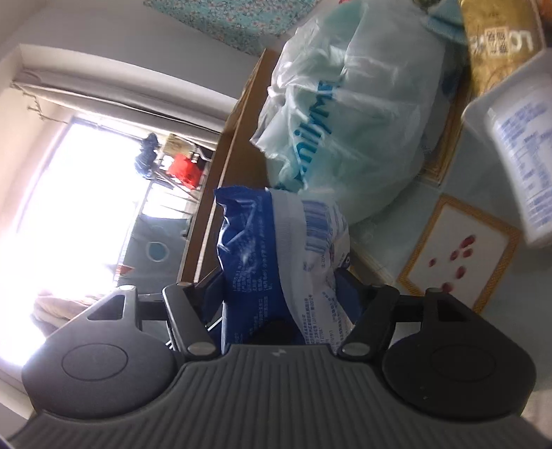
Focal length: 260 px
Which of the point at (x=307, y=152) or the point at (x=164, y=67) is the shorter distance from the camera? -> point at (x=307, y=152)
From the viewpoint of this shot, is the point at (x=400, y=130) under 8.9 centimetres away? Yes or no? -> No
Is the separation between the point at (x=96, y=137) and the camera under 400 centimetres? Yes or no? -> Yes
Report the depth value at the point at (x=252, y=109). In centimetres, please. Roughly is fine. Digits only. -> 32
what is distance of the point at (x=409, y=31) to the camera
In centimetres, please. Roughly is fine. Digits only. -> 13
